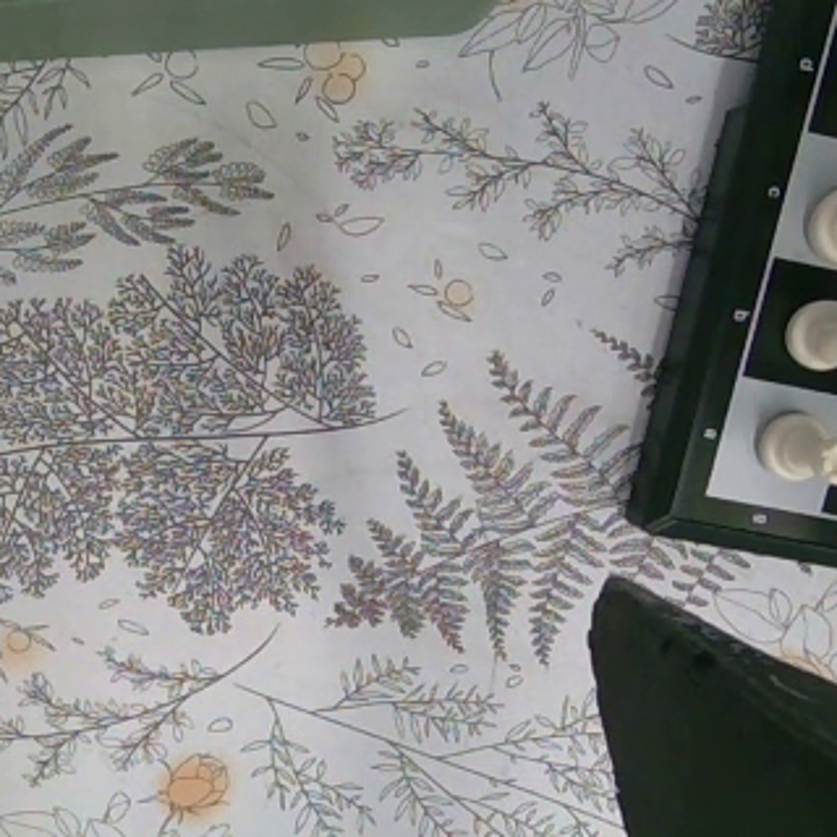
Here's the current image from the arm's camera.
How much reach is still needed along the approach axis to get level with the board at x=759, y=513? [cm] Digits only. 8.7
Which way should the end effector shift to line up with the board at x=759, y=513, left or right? right
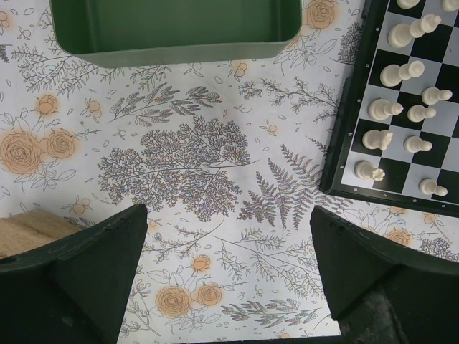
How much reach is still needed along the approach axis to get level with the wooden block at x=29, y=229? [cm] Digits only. 3.7
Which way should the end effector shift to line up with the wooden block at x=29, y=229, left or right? left
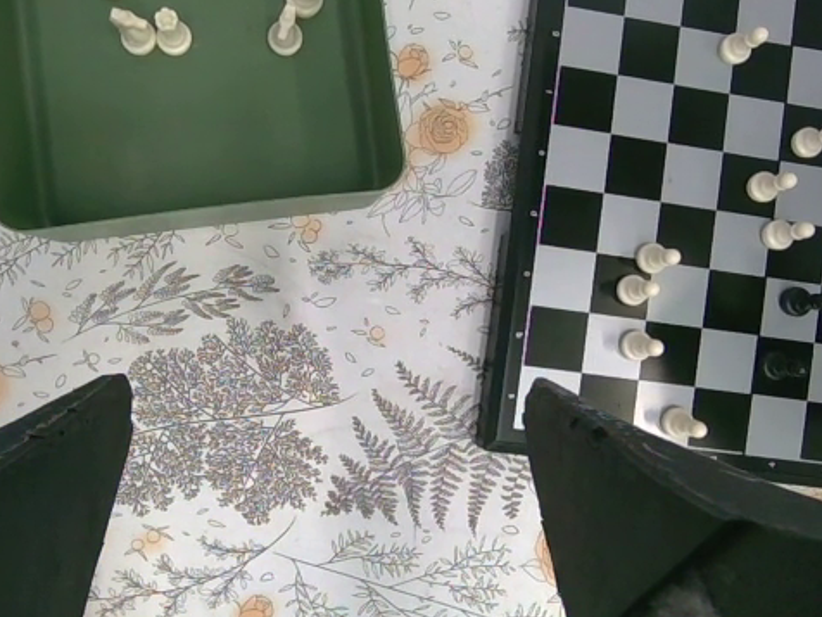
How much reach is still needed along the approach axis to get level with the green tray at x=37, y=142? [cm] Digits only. 20.1
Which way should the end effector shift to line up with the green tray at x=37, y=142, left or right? left
